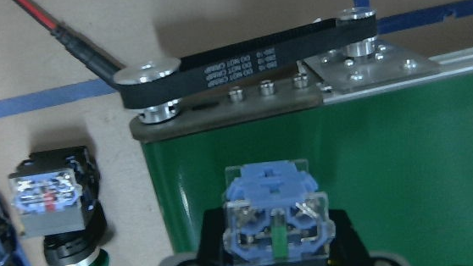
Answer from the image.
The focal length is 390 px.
- Which one, up or down in the camera frame, makes the tool point straight at the black connector near (x=95, y=61)?
- Up
- How far should I advance the hand so its fingertips are level with the black connector near (x=95, y=61)?
- 2.3 inches
- Estimate the left/right move needed to align the gripper with the black connector near (x=95, y=61).
- Left 3.7 inches
